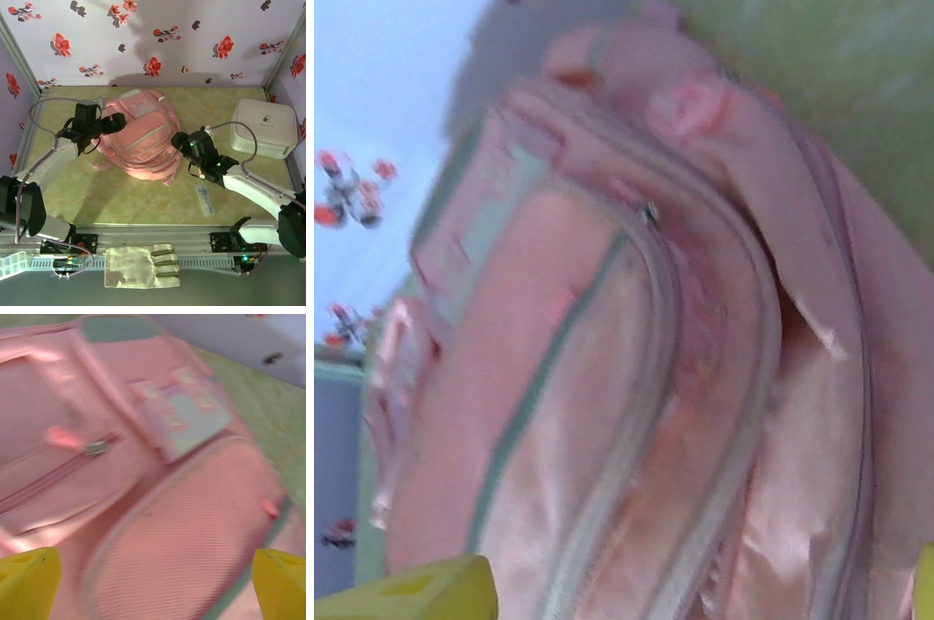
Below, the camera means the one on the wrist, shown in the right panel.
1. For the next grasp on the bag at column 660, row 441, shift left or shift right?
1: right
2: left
2
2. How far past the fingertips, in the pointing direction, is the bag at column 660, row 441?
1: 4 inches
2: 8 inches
1
